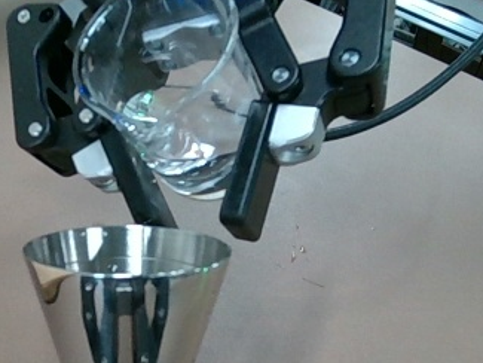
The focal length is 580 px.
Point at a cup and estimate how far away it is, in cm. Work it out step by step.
Location: (162, 61)
Edge pixels: (125, 135), (236, 27)
Span in the image = sqrt((236 - 125)^2 + (135 - 27)^2) = 155 px
True span: about 4.6 cm
Distance = focal length * true span / span in the image = 580 * 4.6 / 155 = 17.2 cm
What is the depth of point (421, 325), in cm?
39.0
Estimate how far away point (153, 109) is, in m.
0.18
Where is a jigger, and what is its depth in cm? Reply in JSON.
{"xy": [125, 292], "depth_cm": 11.1}
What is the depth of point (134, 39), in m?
0.18
